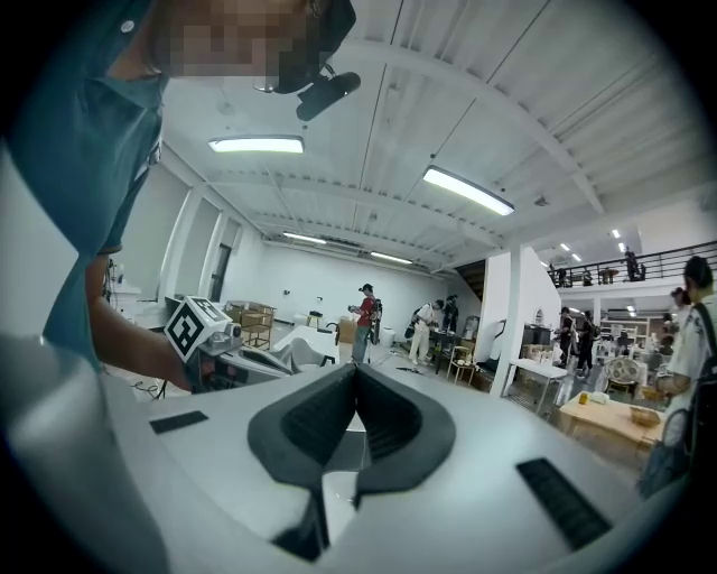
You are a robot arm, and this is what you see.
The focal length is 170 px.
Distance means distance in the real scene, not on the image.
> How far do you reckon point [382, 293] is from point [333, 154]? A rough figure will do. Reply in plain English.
Roughly 3.8 meters.
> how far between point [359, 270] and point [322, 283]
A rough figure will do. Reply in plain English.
I'd say 1.1 meters.
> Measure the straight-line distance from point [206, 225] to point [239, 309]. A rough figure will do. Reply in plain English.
Looks like 2.1 meters.
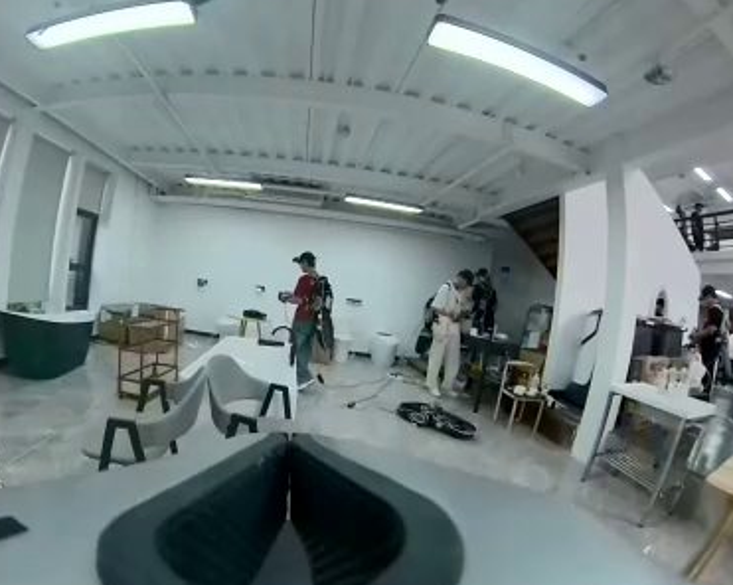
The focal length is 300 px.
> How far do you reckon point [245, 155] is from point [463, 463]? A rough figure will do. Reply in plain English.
Roughly 4.3 meters.
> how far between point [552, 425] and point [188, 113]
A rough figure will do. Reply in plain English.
I'd say 5.0 meters.
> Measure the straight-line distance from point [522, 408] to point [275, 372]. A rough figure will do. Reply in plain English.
Looks like 2.8 meters.
